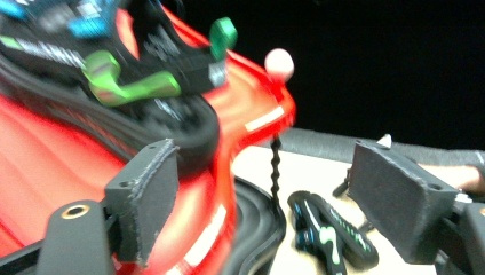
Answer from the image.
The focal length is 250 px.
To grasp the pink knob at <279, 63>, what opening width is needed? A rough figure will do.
Roughly 3 cm.

